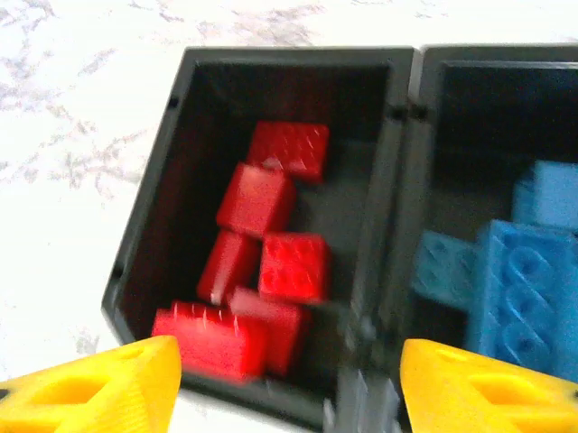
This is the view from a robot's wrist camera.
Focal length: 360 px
Query: If the wrist camera were rolled a half turn about its viewing axis before the shot, which side of the red lego located at x=257, y=205 would the small blue brick located at x=444, y=259 appear on, right or left?
Result: left
Query: If the small blue brick located at x=444, y=259 were slid straight up to the top edge of the photo, would it still be in the left half?
Result: no
